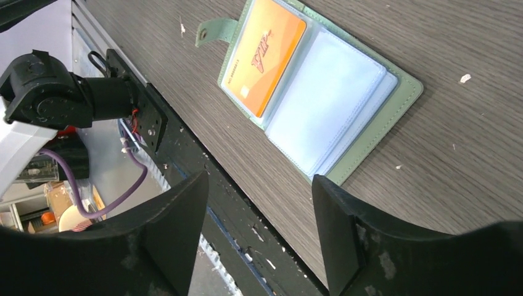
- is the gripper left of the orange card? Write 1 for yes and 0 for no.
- 1
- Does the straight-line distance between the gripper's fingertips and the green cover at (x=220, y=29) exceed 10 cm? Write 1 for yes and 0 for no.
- 1
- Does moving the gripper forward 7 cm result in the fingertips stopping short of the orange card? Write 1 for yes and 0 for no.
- 1
